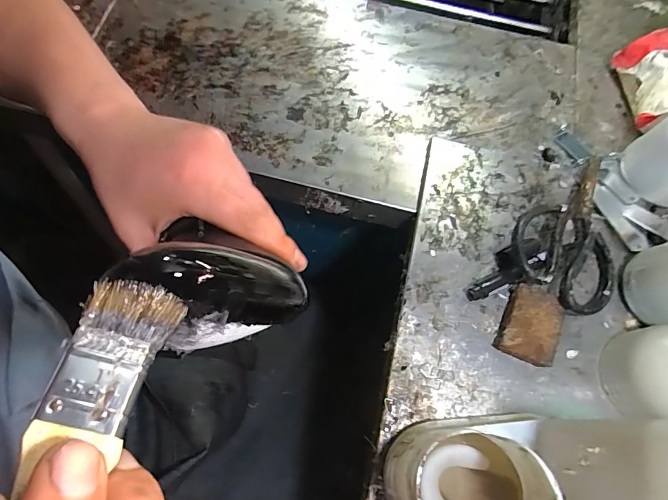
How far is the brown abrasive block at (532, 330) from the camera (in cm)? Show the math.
Endpoints: (545, 287), (519, 360)
Physical span ≈ 7.3 cm
Span in pixels = sqrt((545 - 519)^2 + (360 - 287)^2) = 77 px
Focal length ≈ 390 px
Depth = focal length * physical span / span in pixels = 390 * 7.3 / 77 = 37.0 cm
